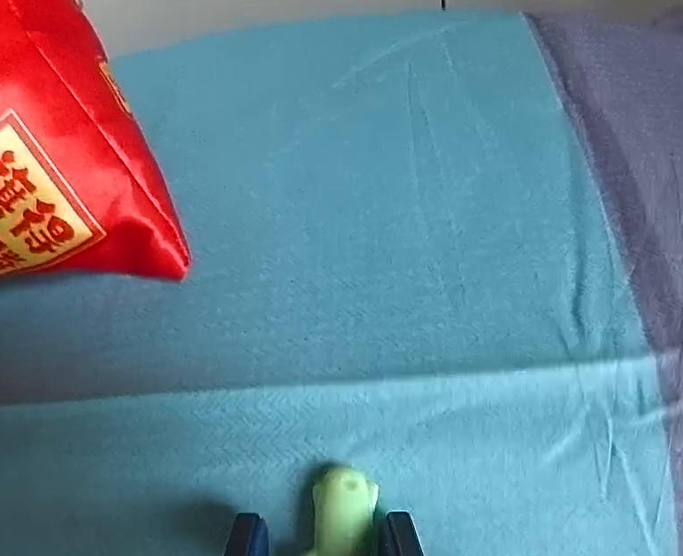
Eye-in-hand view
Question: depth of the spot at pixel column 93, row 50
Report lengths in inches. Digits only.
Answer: 6.0

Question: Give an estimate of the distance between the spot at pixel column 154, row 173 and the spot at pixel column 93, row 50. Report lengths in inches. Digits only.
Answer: 1.9

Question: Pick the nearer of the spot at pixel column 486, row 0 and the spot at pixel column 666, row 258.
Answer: spot at pixel column 666, row 258

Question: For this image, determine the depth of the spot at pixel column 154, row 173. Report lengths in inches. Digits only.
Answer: 6.2

